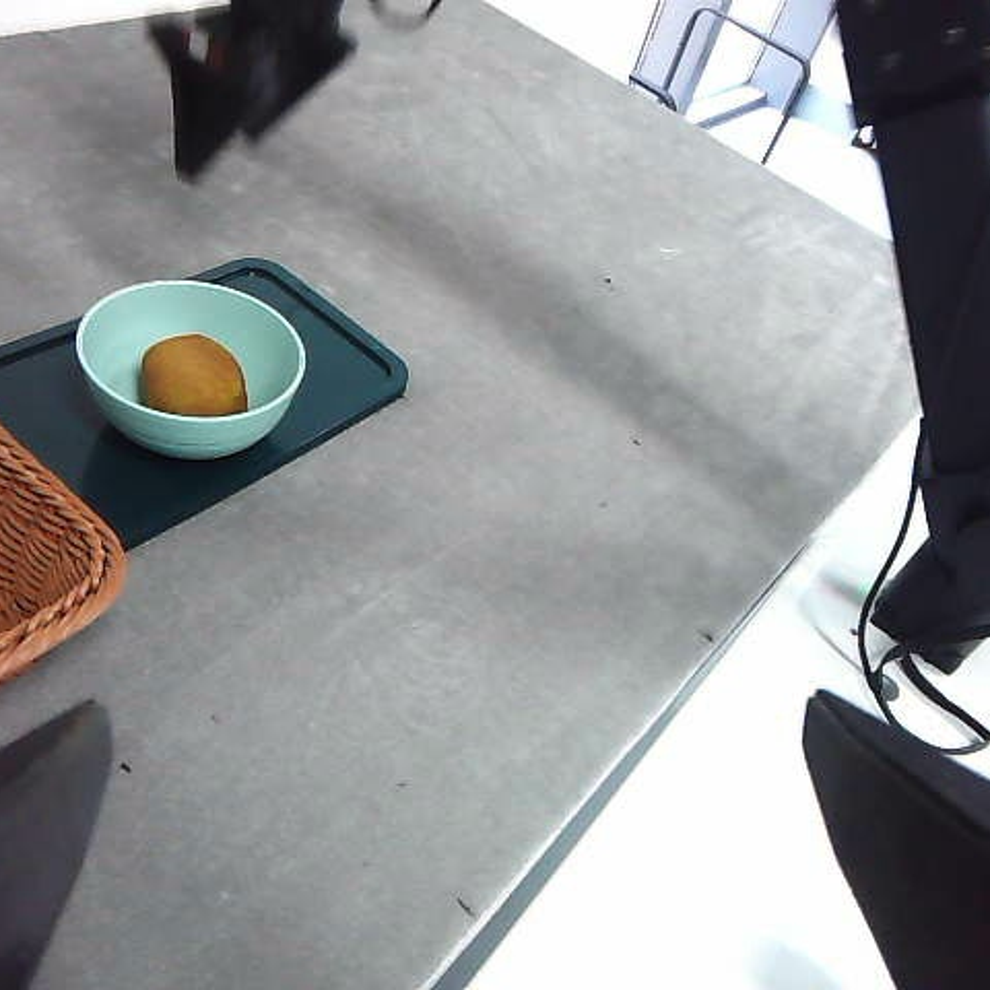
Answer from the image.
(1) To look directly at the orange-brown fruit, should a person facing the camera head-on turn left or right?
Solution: right
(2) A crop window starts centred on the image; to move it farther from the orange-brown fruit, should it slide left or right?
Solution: right
